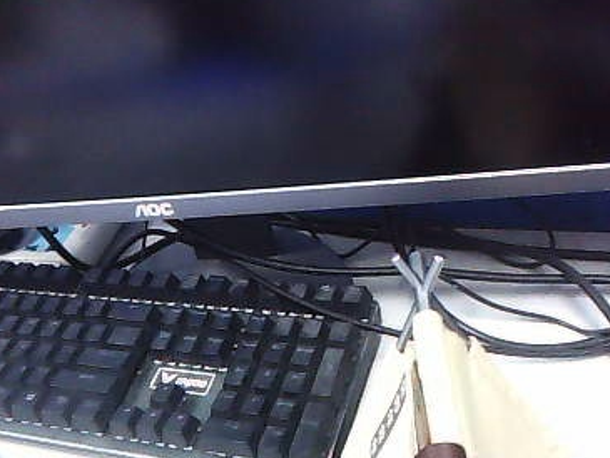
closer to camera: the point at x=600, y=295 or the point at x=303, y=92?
the point at x=303, y=92
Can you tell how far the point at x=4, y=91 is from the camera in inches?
about 16.1 in
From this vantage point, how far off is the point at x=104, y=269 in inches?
about 21.9 in
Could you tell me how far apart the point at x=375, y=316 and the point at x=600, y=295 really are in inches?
about 5.6 in
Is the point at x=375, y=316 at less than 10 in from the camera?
no
